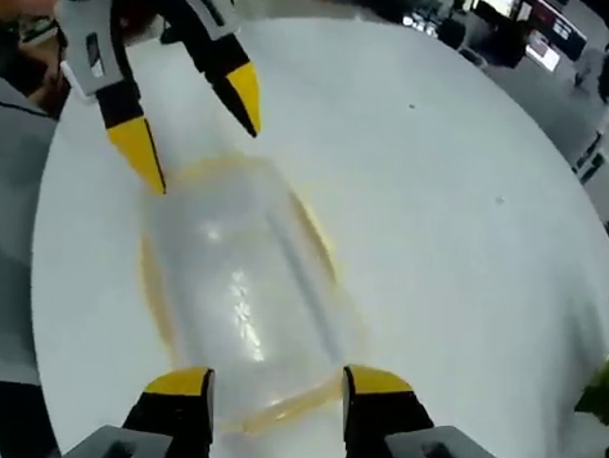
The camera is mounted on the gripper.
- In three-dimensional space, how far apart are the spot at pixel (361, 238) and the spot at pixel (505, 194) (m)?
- ~0.292 meters
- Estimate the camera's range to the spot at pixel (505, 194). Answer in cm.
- ~35.0 centimeters
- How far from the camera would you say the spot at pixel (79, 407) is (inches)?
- ~5.4 inches
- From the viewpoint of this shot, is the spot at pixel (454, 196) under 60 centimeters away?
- yes
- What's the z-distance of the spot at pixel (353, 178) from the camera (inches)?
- ~11.9 inches
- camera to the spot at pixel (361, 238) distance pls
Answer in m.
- ~0.263 meters
